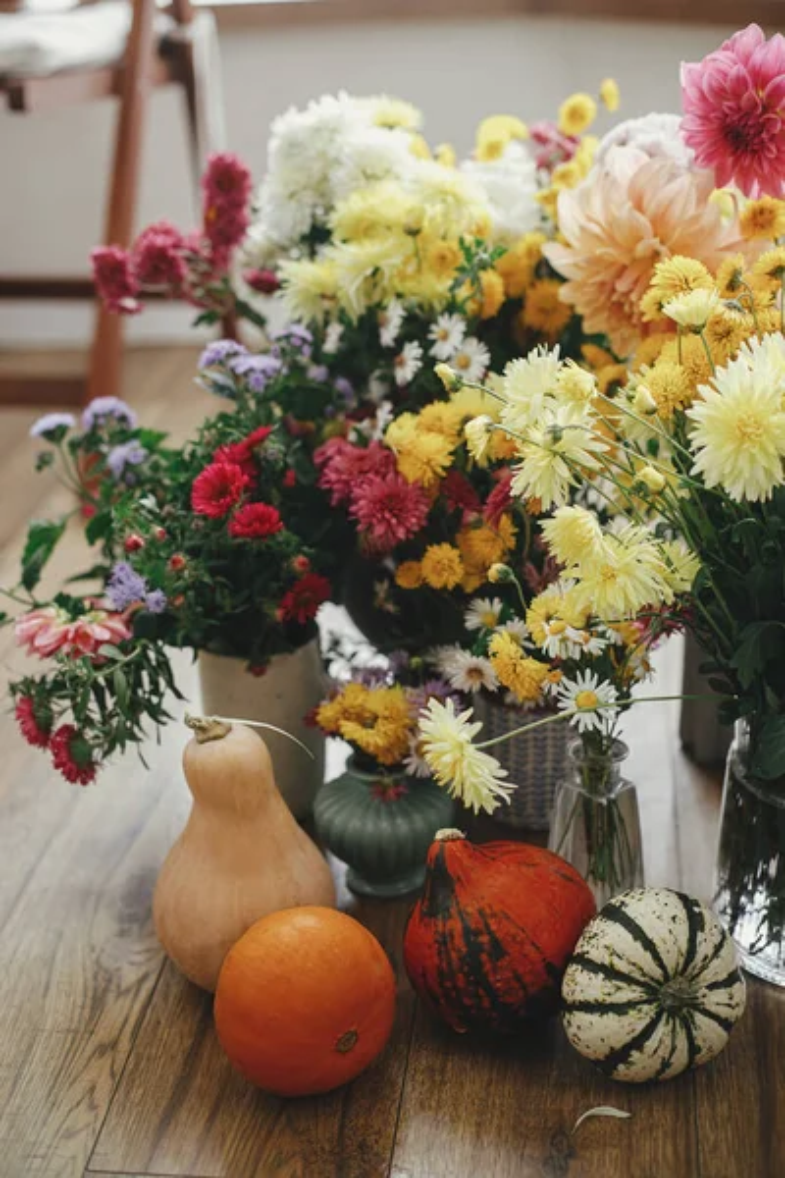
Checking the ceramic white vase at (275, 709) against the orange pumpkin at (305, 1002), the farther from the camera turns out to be the ceramic white vase.
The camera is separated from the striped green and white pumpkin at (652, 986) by 4.9 feet.
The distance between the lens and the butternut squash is 5.3 feet.
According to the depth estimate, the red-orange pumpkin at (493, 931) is 5.0 feet from the camera.
